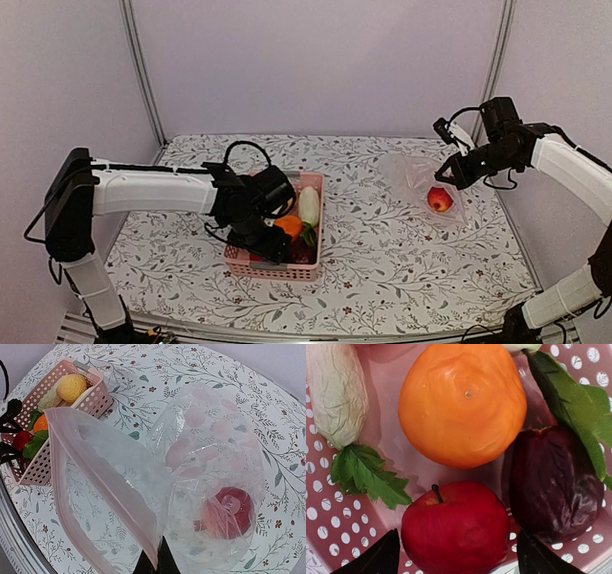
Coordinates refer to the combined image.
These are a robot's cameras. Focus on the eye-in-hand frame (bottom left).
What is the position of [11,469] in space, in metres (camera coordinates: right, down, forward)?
(-0.313, 0.025, 0.264)

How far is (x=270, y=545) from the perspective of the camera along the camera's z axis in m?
0.22

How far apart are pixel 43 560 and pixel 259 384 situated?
27.02 inches

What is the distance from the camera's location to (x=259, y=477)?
0.870 ft

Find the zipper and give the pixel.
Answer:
(57,487)

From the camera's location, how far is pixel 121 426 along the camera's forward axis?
0.34 meters

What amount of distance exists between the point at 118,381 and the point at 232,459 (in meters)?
0.33

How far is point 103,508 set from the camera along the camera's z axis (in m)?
0.29

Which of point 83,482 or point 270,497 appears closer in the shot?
point 270,497

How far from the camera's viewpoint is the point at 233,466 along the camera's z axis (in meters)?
0.28

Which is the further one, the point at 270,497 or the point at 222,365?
the point at 222,365

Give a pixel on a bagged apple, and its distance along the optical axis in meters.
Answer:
(229, 512), 0.250 meters

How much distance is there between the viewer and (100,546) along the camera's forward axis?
271 millimetres

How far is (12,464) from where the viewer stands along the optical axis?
0.28 metres

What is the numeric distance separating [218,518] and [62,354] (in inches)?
29.45

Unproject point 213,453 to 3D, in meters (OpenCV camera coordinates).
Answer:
(0.110, -0.007, 0.286)

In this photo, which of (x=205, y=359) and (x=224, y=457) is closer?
(x=224, y=457)

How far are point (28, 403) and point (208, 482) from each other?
0.49 meters

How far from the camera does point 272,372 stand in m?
0.32
